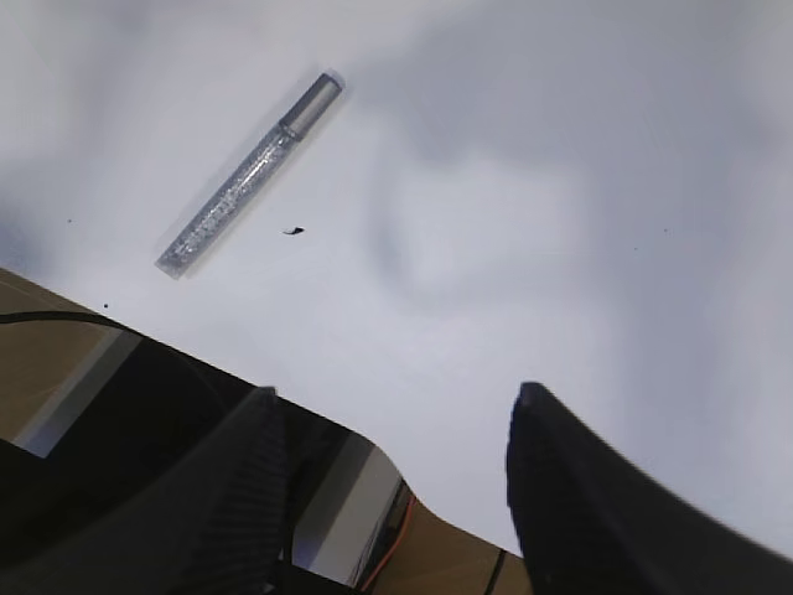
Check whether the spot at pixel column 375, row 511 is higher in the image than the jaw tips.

no

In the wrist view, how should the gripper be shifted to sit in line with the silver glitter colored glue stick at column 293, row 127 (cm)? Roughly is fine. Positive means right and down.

[-4, -2]

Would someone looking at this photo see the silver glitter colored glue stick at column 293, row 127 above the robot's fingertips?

yes

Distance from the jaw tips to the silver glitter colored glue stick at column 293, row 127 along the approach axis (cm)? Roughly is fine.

19

